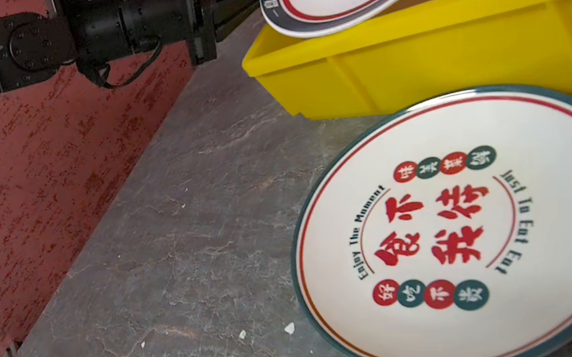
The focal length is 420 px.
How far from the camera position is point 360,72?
1.252 feet

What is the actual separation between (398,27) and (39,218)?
2.175 feet

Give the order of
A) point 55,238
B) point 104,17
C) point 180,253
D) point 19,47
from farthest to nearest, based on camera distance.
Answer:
point 55,238 > point 180,253 > point 104,17 > point 19,47

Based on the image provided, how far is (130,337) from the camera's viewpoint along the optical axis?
1.501 feet

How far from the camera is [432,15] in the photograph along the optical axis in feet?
0.979

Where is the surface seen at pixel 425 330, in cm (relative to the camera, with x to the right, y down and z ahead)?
(7.6, 8.4, 27.7)

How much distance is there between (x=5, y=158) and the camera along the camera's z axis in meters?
0.646

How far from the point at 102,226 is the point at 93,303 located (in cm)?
17.2

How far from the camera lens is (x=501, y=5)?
0.275m

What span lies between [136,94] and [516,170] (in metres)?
0.692

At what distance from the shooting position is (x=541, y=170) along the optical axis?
30.1 centimetres

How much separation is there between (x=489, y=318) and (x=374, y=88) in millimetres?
196

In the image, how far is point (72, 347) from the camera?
1.710 ft

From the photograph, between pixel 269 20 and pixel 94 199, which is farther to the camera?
pixel 94 199

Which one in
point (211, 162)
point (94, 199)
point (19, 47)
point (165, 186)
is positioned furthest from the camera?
point (94, 199)

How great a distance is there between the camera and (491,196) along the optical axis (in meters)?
0.310

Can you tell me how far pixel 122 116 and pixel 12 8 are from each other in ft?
0.880

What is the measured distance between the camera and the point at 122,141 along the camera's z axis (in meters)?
0.800

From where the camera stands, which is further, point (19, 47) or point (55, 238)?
point (55, 238)

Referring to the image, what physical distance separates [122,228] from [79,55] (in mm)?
338

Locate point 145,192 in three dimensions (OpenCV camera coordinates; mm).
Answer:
(-234, 22, 666)

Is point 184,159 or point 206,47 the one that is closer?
point 206,47

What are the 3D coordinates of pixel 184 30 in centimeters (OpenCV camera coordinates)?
(-9.7, -13.2, 38.9)
